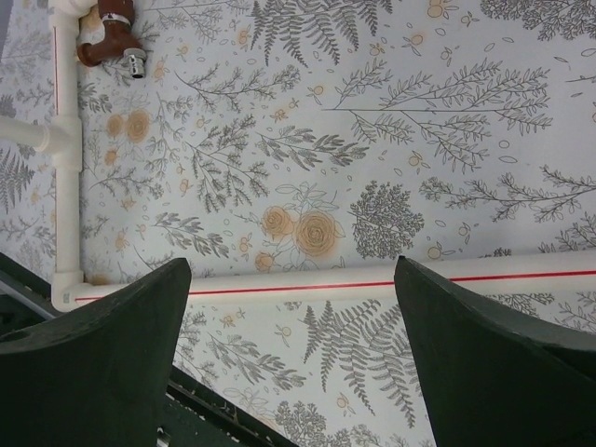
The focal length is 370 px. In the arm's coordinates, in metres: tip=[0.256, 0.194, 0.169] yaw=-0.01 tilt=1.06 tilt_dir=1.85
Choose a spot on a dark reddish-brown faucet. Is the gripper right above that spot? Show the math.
Dark reddish-brown faucet: pixel (113, 14)
Going straight down, the gripper lands at: (382, 265)
Error right in the picture ≈ -0.287 m
Error up in the picture ≈ 0.286 m
Picture right, in the arm's axes = (cos(yaw), sin(yaw)) = (cos(-0.01), sin(-0.01)) = (1.000, -0.010)
Picture up, in the arm's axes = (-sin(yaw), cos(yaw)) = (0.010, 1.000)
Move = error right × picture right + error up × picture up = -0.287 × (1.000, -0.010) + 0.286 × (0.010, 1.000) = (-0.284, 0.289) m
Goal = tip + move = (0.256, 0.194) + (-0.284, 0.289) = (-0.028, 0.483) m
Length of the move = √((-0.284)² + 0.289²) = 0.405 m
Lined up (within 0.02 m)? 0.405 ≥ 0.02, so no
